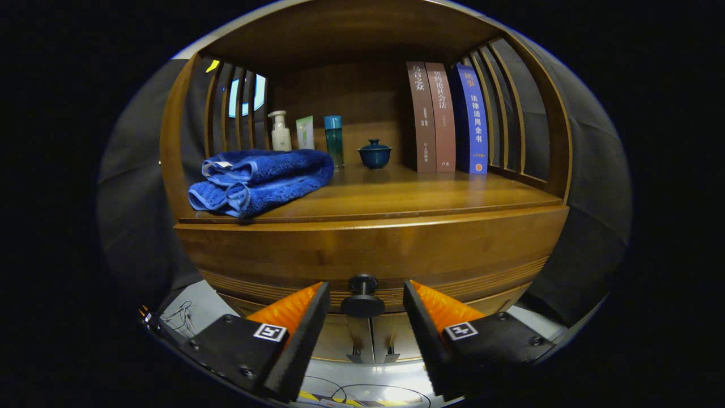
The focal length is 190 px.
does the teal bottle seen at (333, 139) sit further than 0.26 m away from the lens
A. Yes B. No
A. Yes
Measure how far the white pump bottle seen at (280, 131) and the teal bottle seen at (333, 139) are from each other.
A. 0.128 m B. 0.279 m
A. 0.128 m
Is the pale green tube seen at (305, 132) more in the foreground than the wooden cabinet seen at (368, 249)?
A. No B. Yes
A. No
